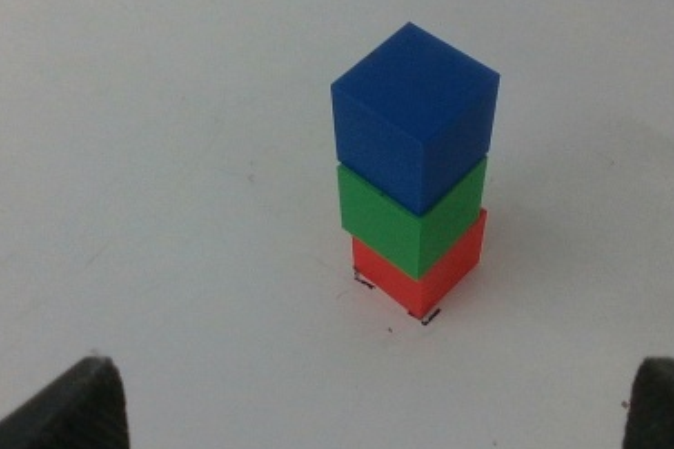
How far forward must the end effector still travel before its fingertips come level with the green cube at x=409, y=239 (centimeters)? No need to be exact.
25 centimeters forward.
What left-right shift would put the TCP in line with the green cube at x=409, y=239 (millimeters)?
About 29 millimeters to the right.
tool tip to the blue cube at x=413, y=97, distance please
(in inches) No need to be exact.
Distance is 9 inches.
